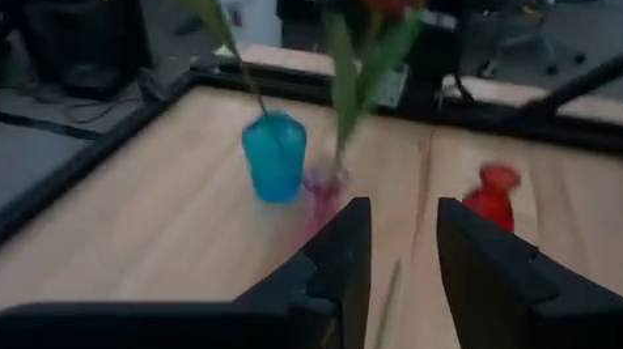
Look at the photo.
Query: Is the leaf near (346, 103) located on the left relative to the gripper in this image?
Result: yes
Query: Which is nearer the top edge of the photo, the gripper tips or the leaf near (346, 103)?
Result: the leaf near (346, 103)
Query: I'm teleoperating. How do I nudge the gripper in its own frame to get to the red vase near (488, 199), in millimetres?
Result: right: 97 mm; down: 122 mm; forward: 252 mm
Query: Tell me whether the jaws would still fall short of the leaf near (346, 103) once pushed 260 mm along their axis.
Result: no
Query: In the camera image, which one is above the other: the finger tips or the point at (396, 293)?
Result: the finger tips
